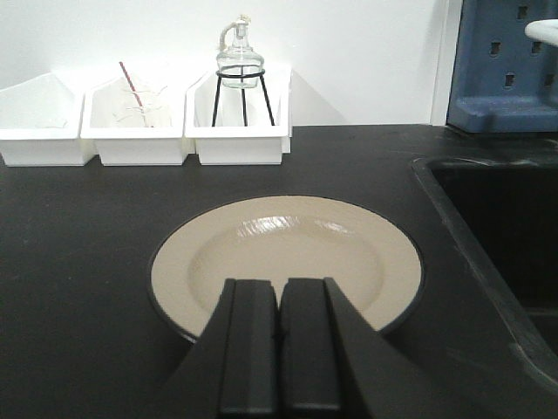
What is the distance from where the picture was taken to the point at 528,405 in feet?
0.928

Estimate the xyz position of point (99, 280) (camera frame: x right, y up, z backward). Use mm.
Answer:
(-173, -80, -419)

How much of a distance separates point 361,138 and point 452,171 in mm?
183

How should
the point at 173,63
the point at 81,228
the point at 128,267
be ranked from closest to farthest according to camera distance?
1. the point at 128,267
2. the point at 81,228
3. the point at 173,63

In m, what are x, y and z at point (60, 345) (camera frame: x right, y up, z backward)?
(-0.173, -0.116, -0.345)

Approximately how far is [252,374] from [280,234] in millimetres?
341

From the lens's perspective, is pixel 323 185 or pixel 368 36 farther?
pixel 368 36

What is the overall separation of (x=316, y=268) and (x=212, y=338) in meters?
0.295

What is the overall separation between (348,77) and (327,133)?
0.376 ft

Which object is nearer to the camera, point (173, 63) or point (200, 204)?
point (200, 204)

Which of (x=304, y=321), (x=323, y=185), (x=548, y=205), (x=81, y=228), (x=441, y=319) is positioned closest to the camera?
(x=304, y=321)

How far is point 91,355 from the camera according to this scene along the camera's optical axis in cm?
33.4

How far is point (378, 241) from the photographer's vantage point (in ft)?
1.254

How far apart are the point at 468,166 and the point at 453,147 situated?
75mm

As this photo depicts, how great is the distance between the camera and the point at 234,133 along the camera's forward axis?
0.630 metres

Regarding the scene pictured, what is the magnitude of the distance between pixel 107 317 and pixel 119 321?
0.014m

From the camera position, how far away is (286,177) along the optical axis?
2.046ft

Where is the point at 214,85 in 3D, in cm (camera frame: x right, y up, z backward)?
(-11.3, 19.9, -76.5)

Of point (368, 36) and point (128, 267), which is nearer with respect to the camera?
point (128, 267)

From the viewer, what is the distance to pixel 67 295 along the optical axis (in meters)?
0.400

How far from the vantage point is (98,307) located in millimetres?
384

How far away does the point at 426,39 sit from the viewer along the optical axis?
30.52 inches

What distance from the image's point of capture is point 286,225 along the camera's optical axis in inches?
16.80
